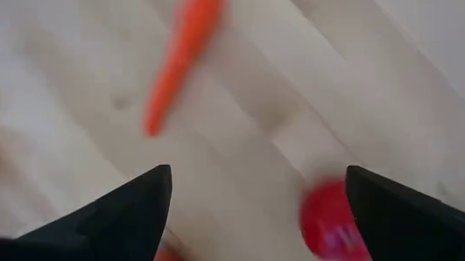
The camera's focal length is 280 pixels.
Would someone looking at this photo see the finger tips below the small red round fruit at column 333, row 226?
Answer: no
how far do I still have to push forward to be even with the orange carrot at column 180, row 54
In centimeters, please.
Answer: approx. 16 centimeters
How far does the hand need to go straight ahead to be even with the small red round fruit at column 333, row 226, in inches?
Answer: approx. 3 inches
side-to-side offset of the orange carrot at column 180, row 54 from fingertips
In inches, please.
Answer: left 2 inches
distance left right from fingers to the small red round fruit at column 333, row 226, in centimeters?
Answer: right 6 centimeters
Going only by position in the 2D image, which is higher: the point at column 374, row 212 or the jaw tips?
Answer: the jaw tips
